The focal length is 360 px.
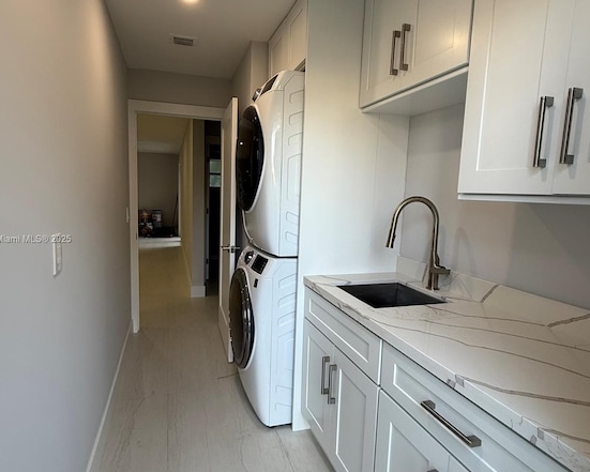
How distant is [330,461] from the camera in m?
1.73

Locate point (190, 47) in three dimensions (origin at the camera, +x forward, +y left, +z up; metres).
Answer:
(2.70, 0.79, 1.40)

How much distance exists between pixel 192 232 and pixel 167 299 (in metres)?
0.89

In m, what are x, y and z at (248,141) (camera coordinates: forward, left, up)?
(2.14, 0.27, 0.55)

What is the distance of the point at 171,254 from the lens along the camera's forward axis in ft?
25.8

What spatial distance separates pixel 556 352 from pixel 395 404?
497mm

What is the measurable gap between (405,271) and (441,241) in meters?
0.30

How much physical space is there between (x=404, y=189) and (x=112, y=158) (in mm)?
1872

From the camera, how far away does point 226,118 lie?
292 centimetres

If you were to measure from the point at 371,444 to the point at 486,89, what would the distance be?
4.24 feet

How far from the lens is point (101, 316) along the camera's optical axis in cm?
197

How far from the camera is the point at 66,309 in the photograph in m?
1.32

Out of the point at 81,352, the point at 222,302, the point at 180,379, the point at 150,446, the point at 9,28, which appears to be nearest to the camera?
the point at 9,28

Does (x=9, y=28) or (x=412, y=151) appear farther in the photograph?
(x=412, y=151)

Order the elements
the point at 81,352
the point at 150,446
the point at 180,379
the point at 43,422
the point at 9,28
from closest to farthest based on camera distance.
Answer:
the point at 9,28 < the point at 43,422 < the point at 81,352 < the point at 150,446 < the point at 180,379

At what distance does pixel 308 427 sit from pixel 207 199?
10.8 feet

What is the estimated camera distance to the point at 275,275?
1981 mm

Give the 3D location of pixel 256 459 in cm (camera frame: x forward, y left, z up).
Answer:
(184, 20, -114)

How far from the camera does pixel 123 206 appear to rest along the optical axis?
9.67 feet

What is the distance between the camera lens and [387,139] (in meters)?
2.05

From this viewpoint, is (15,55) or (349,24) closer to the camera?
(15,55)

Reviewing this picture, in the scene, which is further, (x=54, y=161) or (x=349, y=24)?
(x=349, y=24)

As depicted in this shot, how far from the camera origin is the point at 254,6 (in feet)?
6.86
